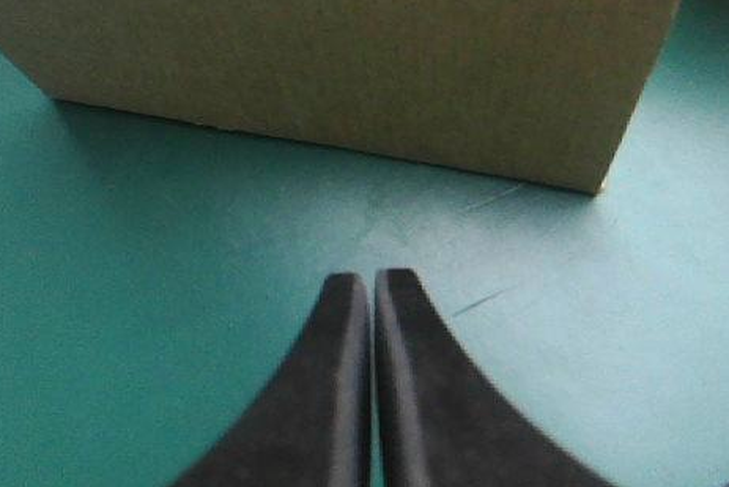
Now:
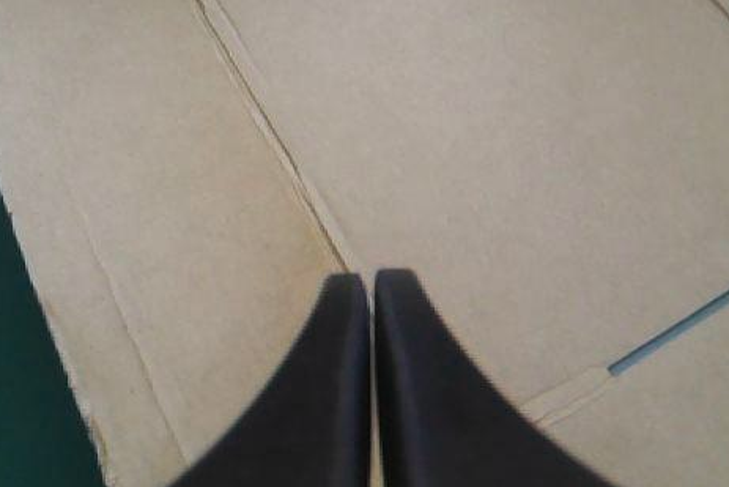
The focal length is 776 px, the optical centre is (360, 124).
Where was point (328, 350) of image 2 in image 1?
on the gripper
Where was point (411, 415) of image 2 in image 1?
on the gripper
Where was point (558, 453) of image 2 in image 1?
on the gripper
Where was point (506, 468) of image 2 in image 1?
on the gripper
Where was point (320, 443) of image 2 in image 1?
on the gripper
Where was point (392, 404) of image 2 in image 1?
on the gripper
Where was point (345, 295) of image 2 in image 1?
on the gripper
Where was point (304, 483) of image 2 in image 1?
on the gripper
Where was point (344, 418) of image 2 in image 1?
on the gripper
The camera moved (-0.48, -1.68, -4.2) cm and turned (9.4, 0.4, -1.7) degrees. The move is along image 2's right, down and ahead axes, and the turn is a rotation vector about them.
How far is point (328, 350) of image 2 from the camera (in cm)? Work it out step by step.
Same point in image 1: it moves with the camera, so can't triangulate
Depth ~ 9.1 cm
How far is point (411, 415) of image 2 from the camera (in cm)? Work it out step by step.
Same point in image 1: it moves with the camera, so can't triangulate
Depth ~ 7.8 cm
